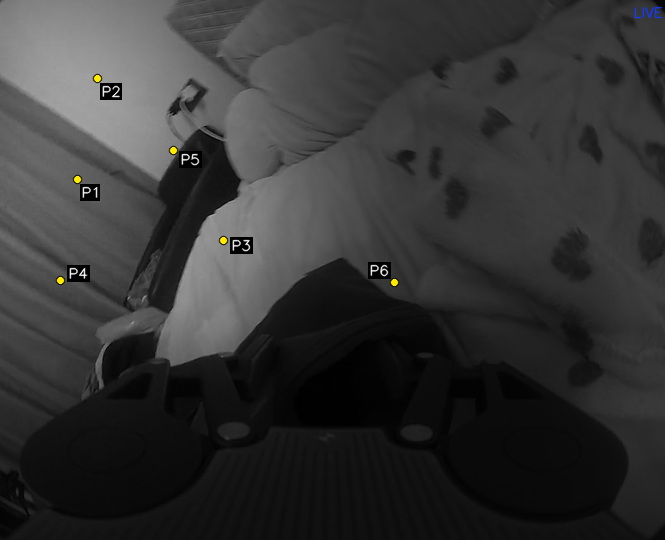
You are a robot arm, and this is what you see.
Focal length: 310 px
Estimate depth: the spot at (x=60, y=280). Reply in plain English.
The spot at (x=60, y=280) lies at roughly 41.3in from the camera.
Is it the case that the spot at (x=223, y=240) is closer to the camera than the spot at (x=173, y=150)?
yes
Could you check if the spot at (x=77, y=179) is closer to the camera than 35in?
no
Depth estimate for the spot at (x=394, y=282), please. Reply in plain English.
The range from the camera to the spot at (x=394, y=282) is 9.0in.
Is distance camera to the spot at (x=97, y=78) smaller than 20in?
no
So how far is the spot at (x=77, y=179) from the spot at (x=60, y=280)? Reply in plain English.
A straight line from the spot at (x=77, y=179) to the spot at (x=60, y=280) would be 20.9in long.
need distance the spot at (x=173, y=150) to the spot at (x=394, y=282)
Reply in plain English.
The 3D distance between the spot at (x=173, y=150) and the spot at (x=394, y=282) comes to 57.8in.
